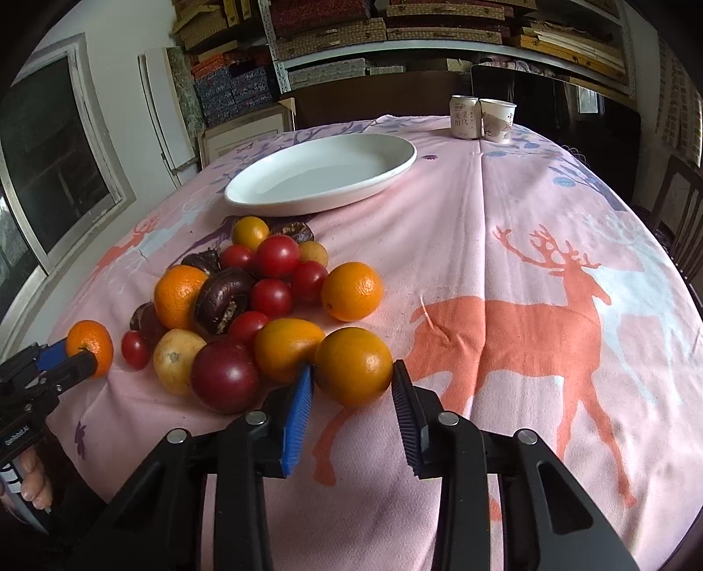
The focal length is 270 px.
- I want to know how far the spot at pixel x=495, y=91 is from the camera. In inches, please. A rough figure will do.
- 30 in
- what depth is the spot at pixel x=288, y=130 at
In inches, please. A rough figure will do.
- 45 in
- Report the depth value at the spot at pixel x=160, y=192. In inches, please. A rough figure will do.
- 45 in
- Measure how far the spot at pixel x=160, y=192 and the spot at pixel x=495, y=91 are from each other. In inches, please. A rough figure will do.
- 69 in
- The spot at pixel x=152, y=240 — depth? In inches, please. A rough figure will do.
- 14 in
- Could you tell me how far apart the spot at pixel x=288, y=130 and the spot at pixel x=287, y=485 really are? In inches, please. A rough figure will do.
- 56 in
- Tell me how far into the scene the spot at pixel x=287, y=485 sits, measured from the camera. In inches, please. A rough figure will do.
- 4 in
